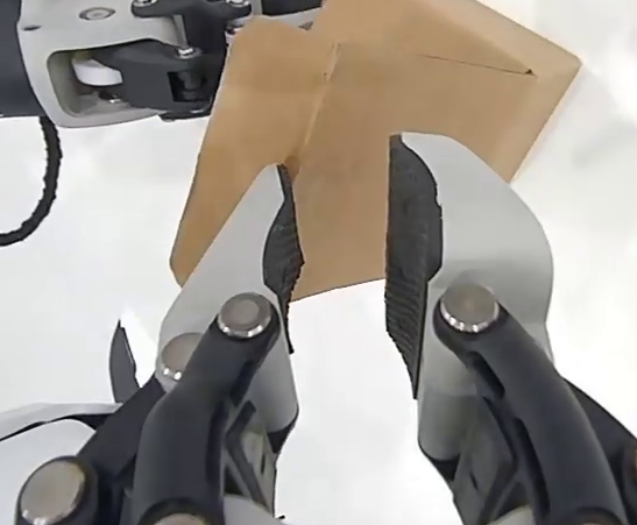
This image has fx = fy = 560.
Pixel x=273, y=42 appears at a camera distance of 5 in.
Pixel x=195, y=285 appears at a camera distance of 4 in.
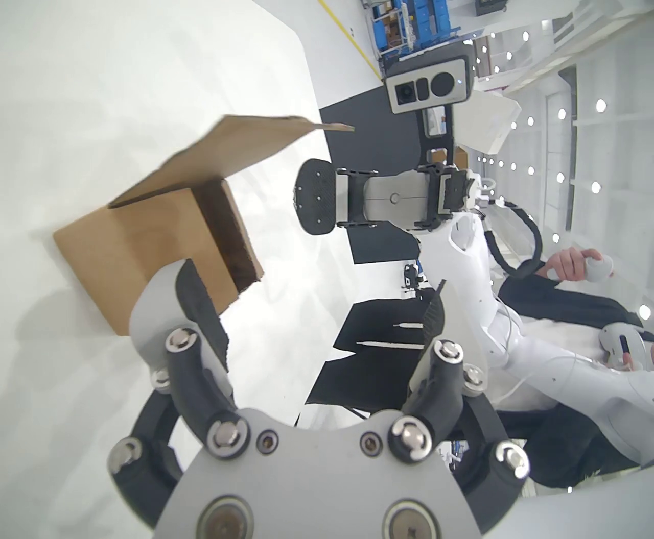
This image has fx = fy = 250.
The carton at x=148, y=240 appears at a camera distance of 5 in.
Pixel x=78, y=426 appears at a camera distance of 6 in.
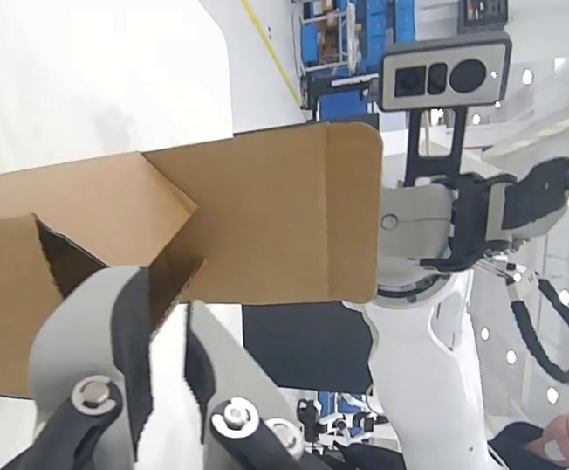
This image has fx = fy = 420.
Pixel x=422, y=20 appears at a camera distance of 295 in.
Pixel x=309, y=107 appears at a camera distance of 289 in.
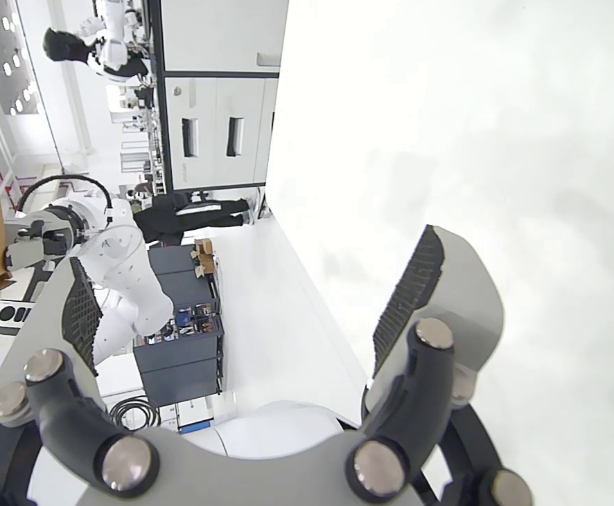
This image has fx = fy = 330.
Pixel x=123, y=141 appears at a camera distance of 213 in.
Pixel x=228, y=8 appears at a camera distance of 28 in.
